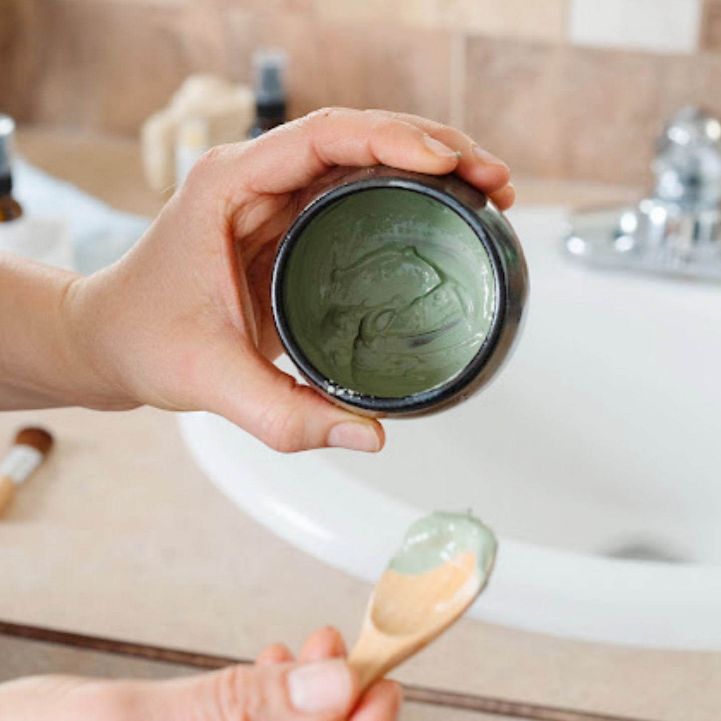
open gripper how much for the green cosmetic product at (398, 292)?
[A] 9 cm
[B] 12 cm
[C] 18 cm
A
